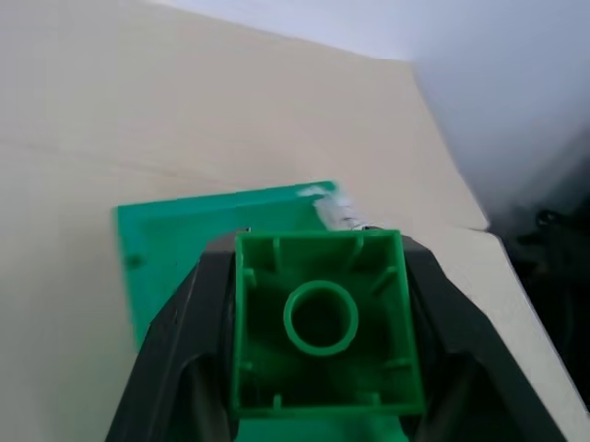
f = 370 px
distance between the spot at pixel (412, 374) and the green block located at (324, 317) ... 2cm
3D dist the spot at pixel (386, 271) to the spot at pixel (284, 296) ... 2cm
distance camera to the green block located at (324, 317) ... 7cm
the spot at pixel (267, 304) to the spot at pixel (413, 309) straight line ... 3cm
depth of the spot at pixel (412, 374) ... 6cm
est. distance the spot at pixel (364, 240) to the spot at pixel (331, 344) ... 2cm
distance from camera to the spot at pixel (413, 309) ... 6cm
